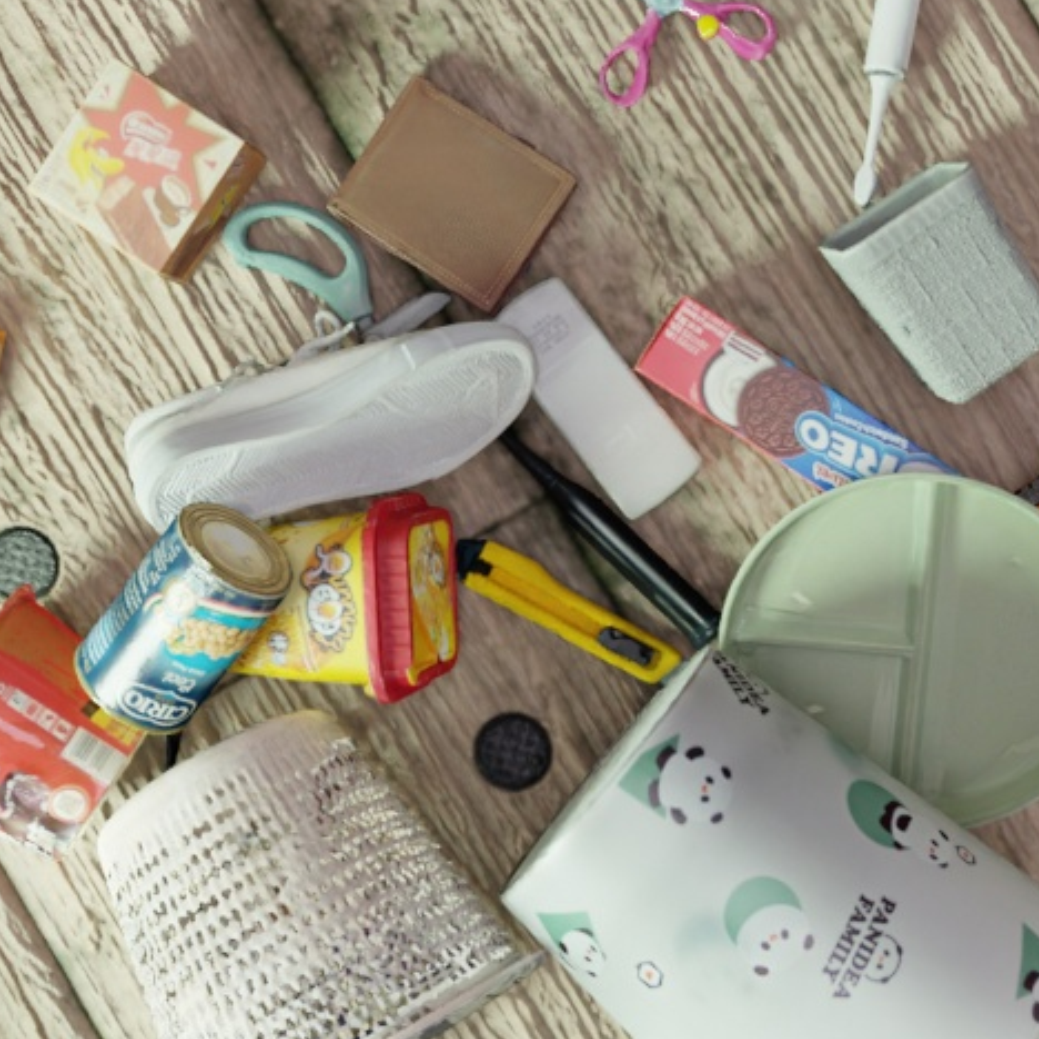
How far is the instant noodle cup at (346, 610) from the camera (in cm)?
118.5
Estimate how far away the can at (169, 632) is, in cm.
112.0
